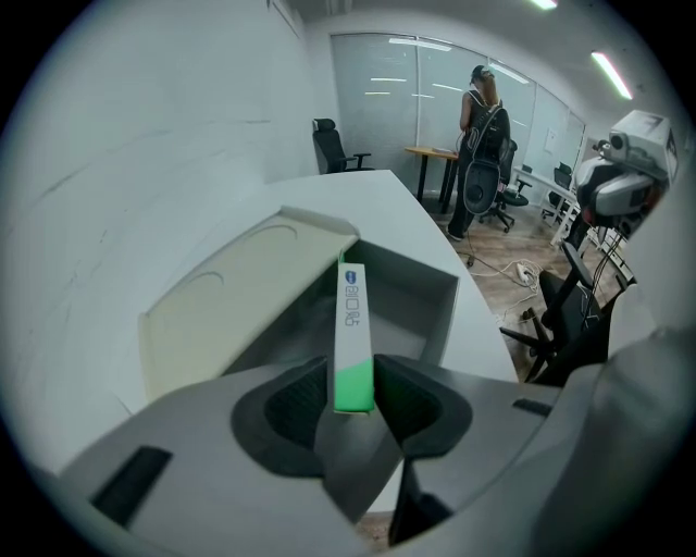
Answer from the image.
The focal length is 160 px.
Going straight from the lid located at (239, 305) to the bandage box located at (350, 325) covers 8.4cm.
Between pixel (235, 364) and the open box located at (437, 291), the greater distance from the camera belongs to the open box located at (437, 291).
The scene depth at the bandage box located at (350, 325) is 10.5cm.
The camera's distance to pixel (456, 341) comes out to 13.8cm.
The camera is separated from the lid located at (239, 305) by 10.9cm.
